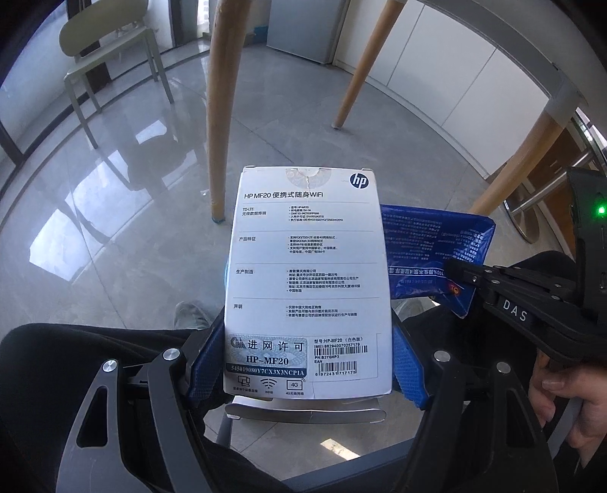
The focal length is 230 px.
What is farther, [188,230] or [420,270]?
[188,230]

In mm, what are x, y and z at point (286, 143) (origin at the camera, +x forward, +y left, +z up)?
(810, 77, 404)

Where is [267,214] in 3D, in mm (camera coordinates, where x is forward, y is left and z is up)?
(107, 18, 17)

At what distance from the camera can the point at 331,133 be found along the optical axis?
86.6 centimetres

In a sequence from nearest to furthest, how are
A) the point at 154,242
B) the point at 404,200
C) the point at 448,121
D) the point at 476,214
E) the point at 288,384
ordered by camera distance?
the point at 288,384
the point at 476,214
the point at 154,242
the point at 404,200
the point at 448,121

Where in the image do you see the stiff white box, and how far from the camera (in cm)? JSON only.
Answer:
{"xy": [307, 280], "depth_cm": 9.9}

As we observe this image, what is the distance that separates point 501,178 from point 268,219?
1.529 feet

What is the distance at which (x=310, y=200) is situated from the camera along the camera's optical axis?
109 mm

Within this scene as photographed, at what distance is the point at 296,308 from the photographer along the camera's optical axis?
9.6 centimetres

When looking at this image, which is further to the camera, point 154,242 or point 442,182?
point 442,182

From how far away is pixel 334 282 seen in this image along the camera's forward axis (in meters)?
0.10

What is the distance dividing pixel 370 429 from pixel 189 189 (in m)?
0.94

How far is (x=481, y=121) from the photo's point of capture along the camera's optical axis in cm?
76.6

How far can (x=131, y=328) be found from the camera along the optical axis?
507 millimetres

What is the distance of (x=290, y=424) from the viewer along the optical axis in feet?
1.61

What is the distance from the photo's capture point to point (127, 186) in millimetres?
654

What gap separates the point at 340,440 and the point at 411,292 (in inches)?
23.05

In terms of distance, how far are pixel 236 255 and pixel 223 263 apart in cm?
55.8
